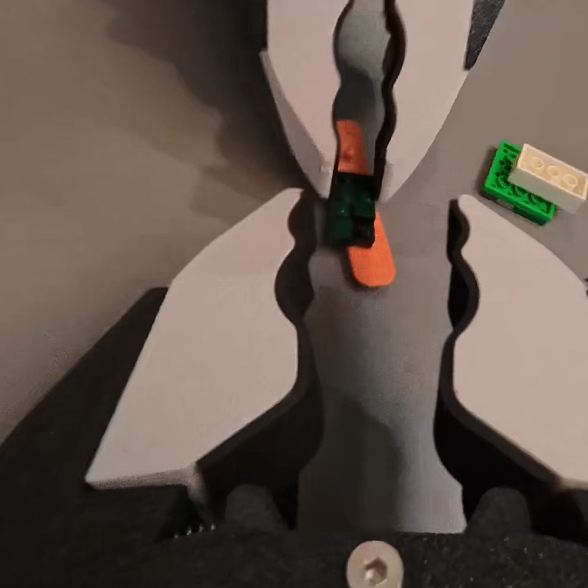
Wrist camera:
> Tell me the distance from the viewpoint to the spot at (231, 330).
I'd estimate 8.7 centimetres.
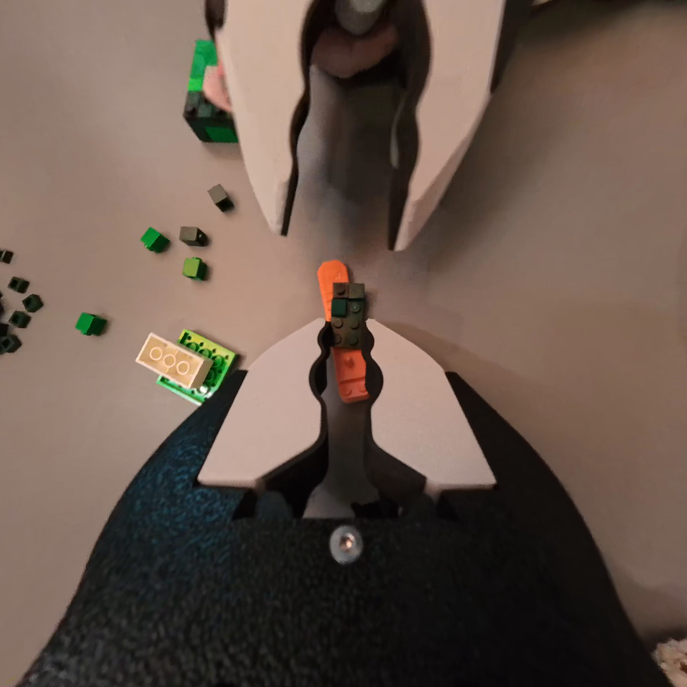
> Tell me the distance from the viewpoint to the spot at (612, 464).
I'd estimate 13.4 centimetres.
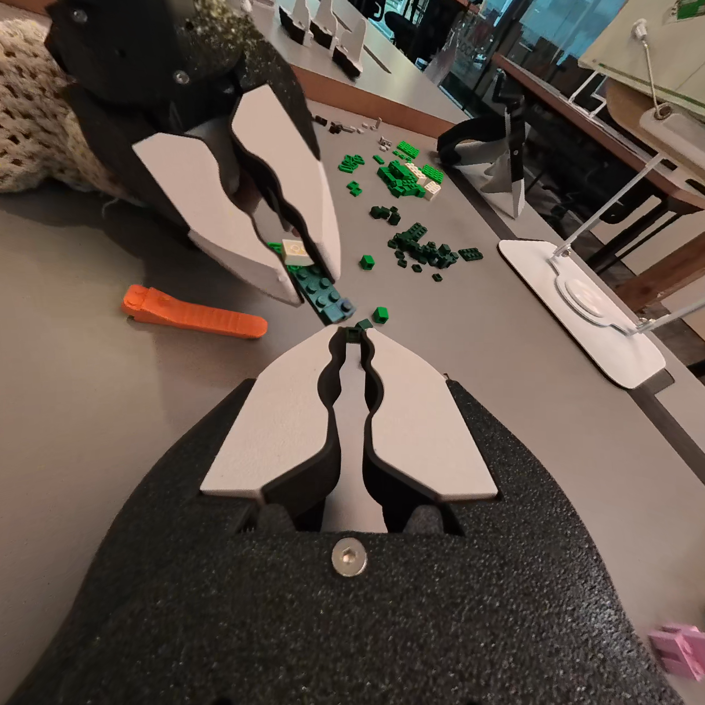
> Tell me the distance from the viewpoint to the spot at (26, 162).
I'd estimate 16.2 centimetres.
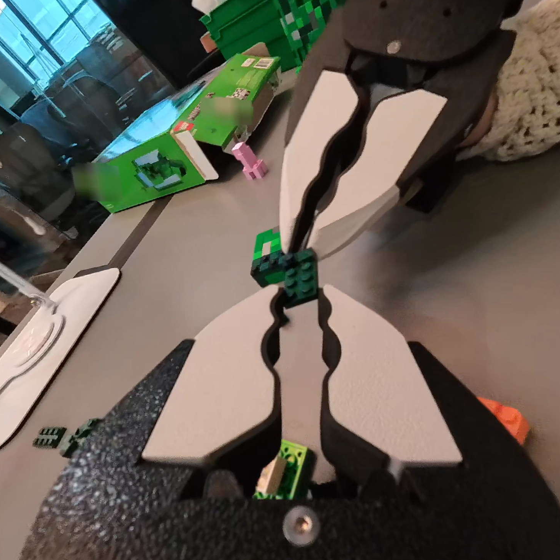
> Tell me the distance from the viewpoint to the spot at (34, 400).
I'd estimate 30.6 centimetres.
